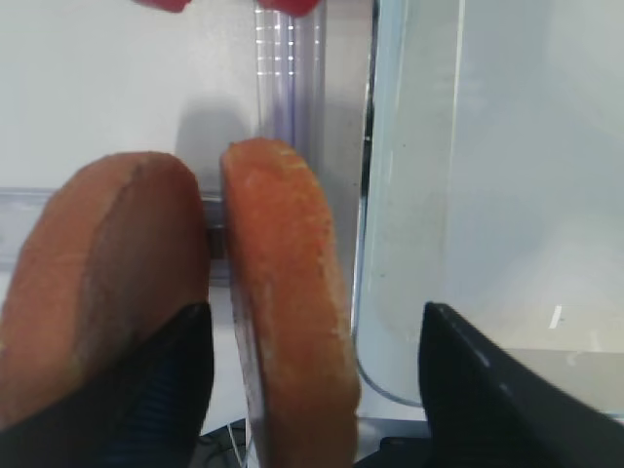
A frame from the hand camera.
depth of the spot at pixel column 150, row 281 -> The spot at pixel column 150, row 281 lies at roughly 4.6 inches from the camera.
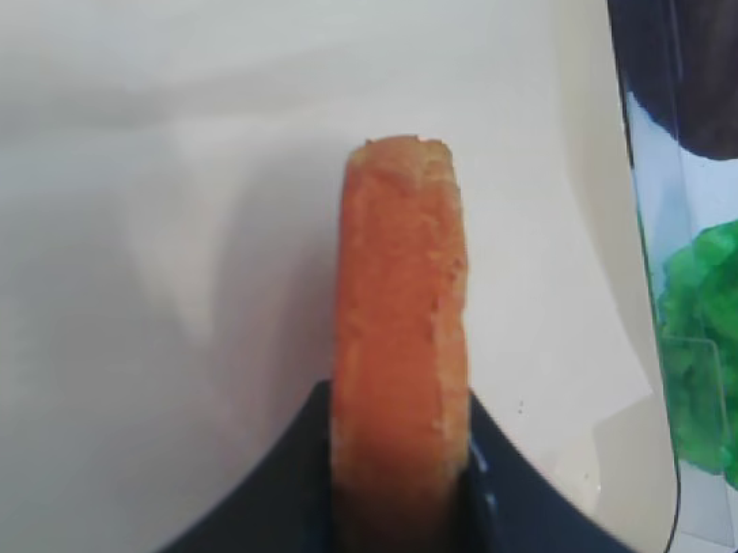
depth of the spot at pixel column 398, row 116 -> The spot at pixel column 398, row 116 lies at roughly 6.7 inches from the camera.
